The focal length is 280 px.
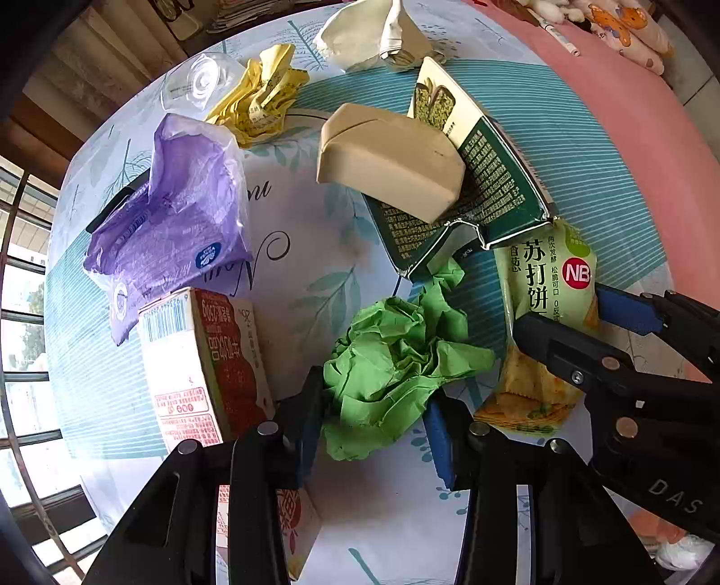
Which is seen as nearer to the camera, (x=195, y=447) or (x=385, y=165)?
(x=195, y=447)

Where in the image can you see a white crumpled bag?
[373,35]

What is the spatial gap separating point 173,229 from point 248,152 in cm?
8.3

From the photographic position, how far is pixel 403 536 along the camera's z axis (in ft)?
0.383

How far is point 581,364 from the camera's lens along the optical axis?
0.243ft

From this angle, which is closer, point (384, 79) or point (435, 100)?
point (435, 100)

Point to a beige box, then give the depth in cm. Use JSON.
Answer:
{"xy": [386, 161], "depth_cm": 8.6}

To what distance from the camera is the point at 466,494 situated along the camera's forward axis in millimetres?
119

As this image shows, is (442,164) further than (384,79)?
No

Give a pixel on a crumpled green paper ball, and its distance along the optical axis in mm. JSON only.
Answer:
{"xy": [395, 364], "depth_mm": 94}

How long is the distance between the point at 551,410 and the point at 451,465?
68 millimetres

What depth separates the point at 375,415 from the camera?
88 millimetres

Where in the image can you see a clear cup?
[194, 85]

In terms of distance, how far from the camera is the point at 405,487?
0.398 feet

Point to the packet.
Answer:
[548,310]

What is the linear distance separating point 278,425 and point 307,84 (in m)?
0.221

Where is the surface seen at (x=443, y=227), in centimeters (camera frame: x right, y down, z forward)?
(2.8, -3.2, 10.4)

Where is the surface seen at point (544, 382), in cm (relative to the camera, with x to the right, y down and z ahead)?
(7.6, 3.3, 10.2)

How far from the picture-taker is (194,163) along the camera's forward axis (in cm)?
9.3

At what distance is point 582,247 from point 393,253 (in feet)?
0.299

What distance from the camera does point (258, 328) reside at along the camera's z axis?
0.437 feet

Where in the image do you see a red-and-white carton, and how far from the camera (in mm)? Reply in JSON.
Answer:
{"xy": [202, 360], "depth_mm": 83}

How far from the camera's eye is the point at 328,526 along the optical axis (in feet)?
0.390
